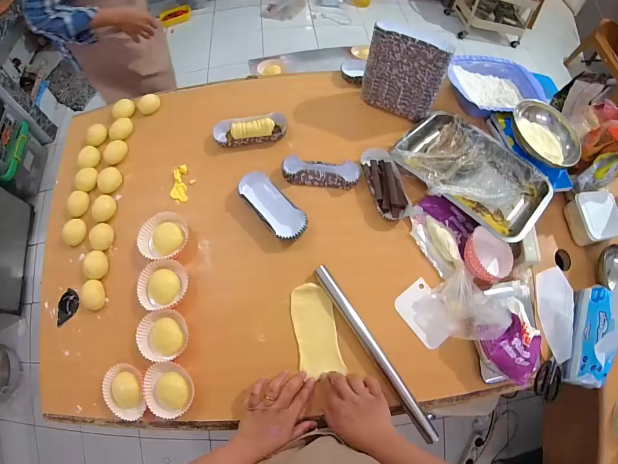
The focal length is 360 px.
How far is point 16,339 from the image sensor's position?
1165mm

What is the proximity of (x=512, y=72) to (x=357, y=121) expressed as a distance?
18.28 inches

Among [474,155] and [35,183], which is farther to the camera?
[35,183]

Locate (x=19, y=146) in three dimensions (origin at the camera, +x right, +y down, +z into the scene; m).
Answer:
(-1.390, -0.488, 1.281)

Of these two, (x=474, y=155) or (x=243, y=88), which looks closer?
(x=474, y=155)

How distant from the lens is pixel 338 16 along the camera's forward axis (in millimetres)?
1918

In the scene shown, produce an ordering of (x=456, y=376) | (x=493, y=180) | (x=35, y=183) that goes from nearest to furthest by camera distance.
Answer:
(x=456, y=376)
(x=493, y=180)
(x=35, y=183)

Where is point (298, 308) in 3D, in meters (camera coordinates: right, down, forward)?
(-0.018, 0.127, 0.584)

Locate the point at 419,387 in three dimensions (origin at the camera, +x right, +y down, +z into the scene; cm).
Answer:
(19.1, 25.8, 54.5)

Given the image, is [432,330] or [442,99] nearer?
[432,330]

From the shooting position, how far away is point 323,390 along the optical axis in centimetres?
51.8

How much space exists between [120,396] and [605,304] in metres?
0.917

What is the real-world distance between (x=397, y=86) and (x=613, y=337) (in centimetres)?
63.7

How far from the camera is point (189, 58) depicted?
70.52 inches

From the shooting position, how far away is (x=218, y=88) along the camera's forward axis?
757mm

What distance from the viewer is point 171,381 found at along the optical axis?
0.520m

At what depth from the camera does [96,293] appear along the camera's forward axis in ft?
1.887

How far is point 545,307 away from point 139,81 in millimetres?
1208

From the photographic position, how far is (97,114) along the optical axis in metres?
0.709

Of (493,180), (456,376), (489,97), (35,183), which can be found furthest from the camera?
(35,183)

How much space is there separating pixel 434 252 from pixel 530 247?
0.631ft

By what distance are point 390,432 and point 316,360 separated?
178 millimetres

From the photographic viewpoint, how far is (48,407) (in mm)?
497
